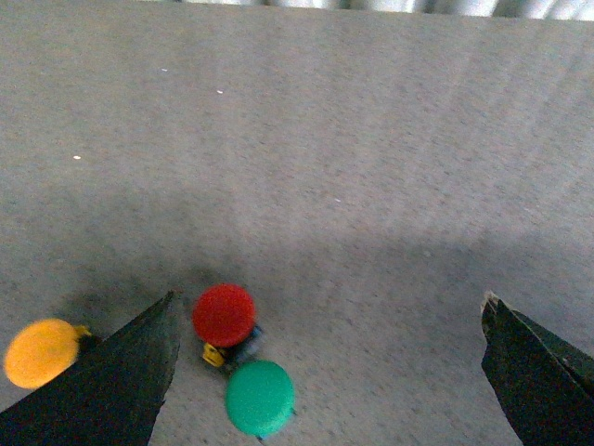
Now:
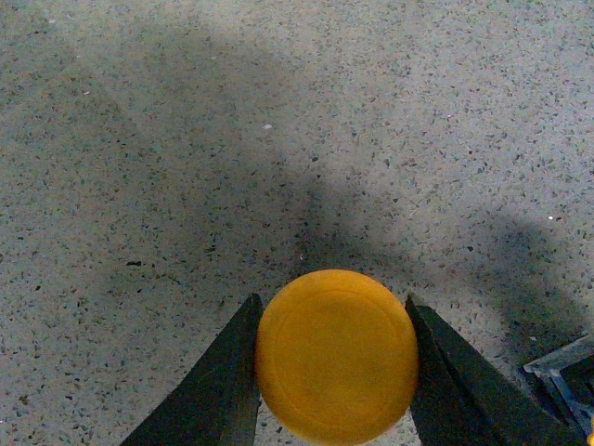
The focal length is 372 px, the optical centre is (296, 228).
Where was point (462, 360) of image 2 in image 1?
on the gripper
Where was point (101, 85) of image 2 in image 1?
out of view
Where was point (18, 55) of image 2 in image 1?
out of view
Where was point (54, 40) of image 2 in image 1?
out of view
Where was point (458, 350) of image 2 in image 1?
on the gripper
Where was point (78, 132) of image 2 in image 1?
out of view
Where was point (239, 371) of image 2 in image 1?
on the gripper
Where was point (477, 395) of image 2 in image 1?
on the gripper
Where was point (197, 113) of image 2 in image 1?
out of view
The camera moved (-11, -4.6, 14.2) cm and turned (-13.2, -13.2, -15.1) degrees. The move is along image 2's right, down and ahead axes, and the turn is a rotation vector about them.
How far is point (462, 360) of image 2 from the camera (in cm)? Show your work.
In image 1: it moves with the camera, so can't triangulate
Depth by eye ≈ 7.2 cm
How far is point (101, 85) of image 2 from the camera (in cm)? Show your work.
In image 1: out of view, so can't triangulate
Depth by eye ≈ 20.0 cm
